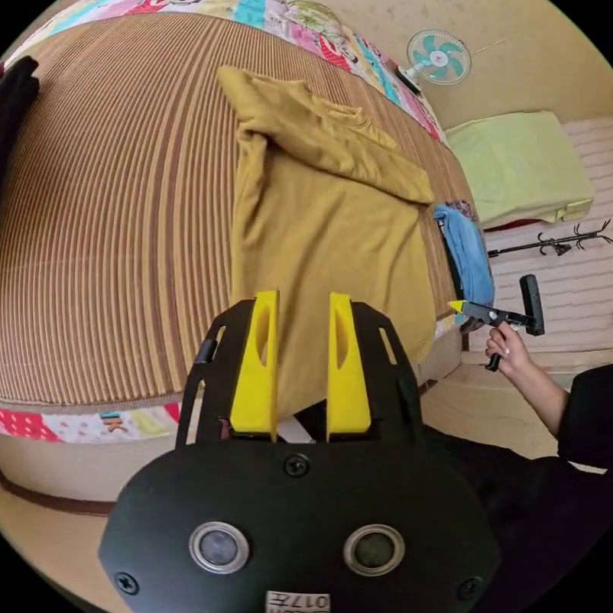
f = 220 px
- the brown long sleeve shirt at pixel (x=319, y=229) depth value (centimetres): 29
- pixel (x=400, y=321) depth (from camera) (centimetres): 36
- depth to pixel (x=239, y=141) (centimetres): 23
